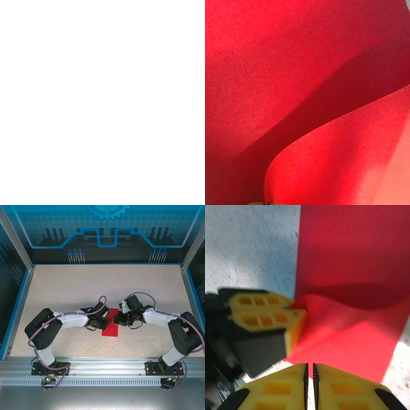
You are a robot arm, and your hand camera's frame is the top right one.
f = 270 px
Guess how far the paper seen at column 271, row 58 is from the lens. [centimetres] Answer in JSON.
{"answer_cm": 9.0}
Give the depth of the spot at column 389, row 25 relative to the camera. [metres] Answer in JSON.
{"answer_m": 0.108}
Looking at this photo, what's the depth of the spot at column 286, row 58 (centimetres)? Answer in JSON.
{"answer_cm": 9.3}
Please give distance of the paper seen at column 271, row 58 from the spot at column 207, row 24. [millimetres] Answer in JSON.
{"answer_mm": 23}
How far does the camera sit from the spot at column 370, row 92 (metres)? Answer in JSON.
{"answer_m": 0.106}
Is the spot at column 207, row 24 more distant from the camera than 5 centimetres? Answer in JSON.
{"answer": true}
